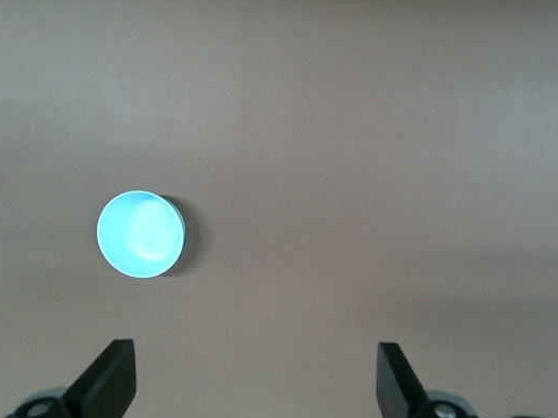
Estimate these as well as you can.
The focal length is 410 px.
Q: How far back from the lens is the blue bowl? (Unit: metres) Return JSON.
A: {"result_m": 0.587}
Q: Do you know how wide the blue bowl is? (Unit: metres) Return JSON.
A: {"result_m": 0.115}
